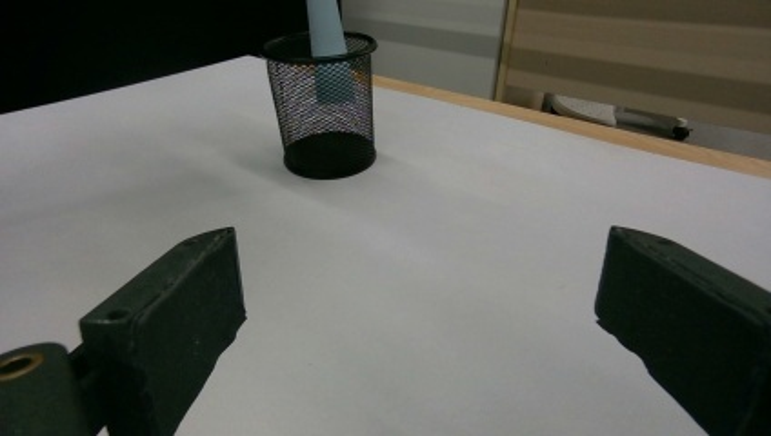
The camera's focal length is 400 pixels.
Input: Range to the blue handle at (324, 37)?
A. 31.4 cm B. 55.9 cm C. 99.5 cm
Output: A.
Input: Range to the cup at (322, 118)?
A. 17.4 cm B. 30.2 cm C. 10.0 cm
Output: B.
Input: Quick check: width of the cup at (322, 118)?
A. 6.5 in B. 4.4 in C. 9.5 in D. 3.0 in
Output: D.
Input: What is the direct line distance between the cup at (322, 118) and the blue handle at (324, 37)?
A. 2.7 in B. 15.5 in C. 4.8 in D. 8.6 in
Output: A.
